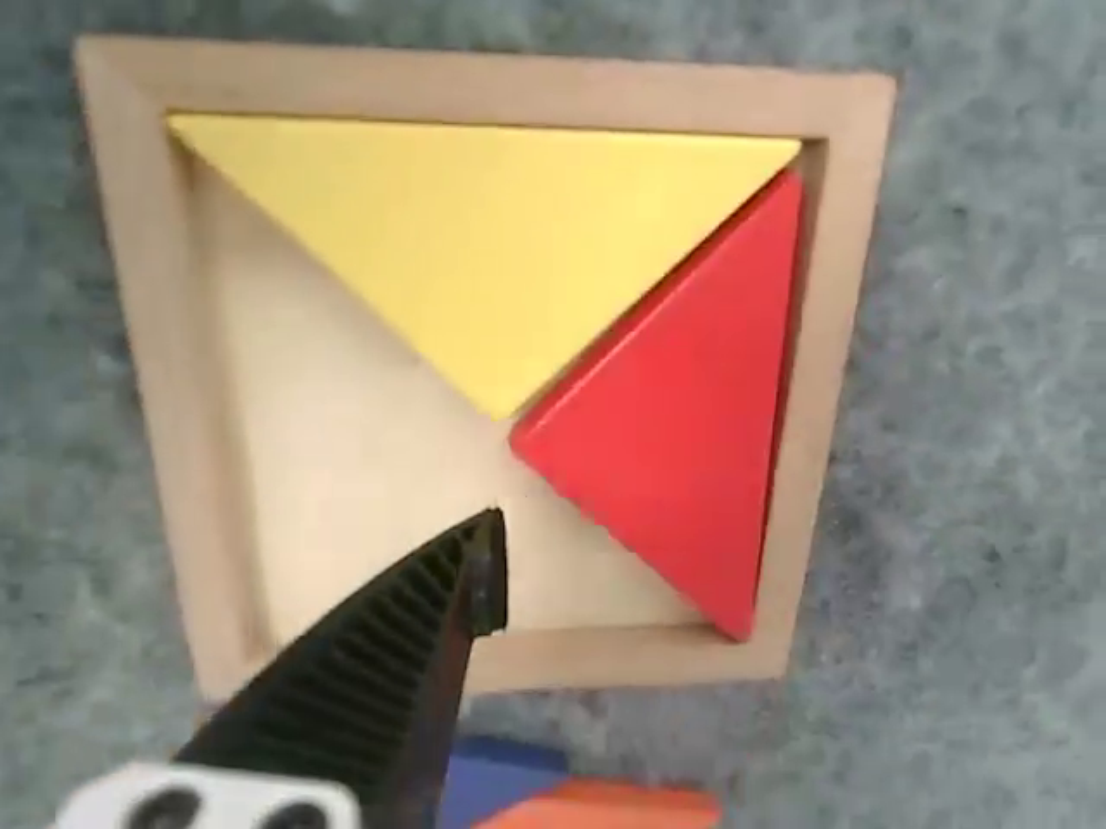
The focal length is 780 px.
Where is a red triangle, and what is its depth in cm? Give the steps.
Position in the image: (654, 436)
Opposite edges: (558, 382), (774, 406)
Size in the image = sqrt((774 - 558)**2 + (406 - 382)**2) = 217 px
Physical size ~ 4.0 cm
Distance = focal length * physical size / size in the image = 780 * 4.0 / 217 = 14.4 cm
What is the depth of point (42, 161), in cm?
12.1
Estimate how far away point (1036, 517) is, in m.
0.173
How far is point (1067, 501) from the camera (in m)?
0.172
